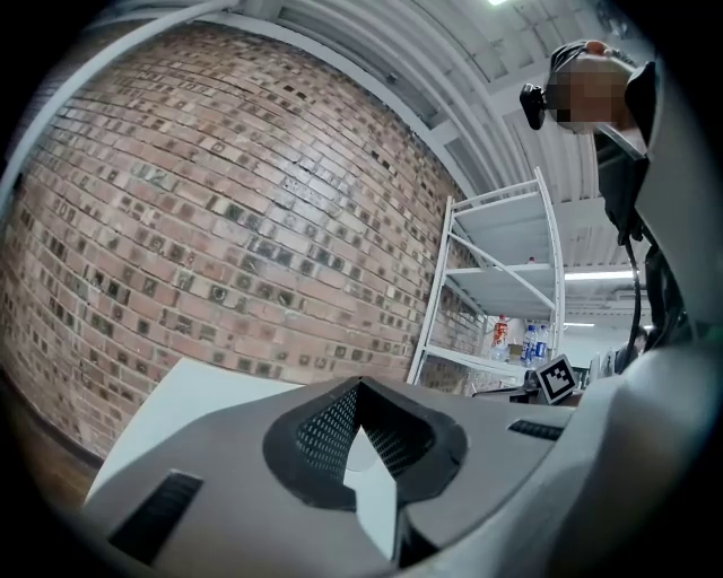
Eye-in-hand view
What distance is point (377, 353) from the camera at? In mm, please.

Its depth is about 723 mm.

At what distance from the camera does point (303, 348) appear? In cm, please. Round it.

It's 55 cm away.

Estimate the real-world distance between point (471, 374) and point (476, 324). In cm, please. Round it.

About 50 cm.

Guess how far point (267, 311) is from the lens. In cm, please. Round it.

The camera is 49 cm from point (267, 311).

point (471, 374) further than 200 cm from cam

nope

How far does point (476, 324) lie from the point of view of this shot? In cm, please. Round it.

Roughly 134 cm from the viewpoint.

